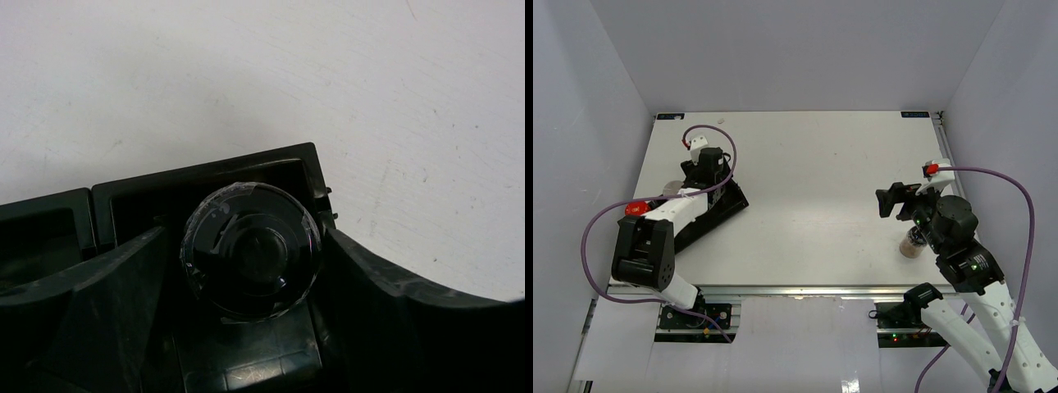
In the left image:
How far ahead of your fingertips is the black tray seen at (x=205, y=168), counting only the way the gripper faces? Close to 3.8cm.
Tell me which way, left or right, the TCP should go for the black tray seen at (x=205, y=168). The black tray seen at (x=205, y=168)? left.
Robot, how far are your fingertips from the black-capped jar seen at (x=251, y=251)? Estimated at 2.3cm.
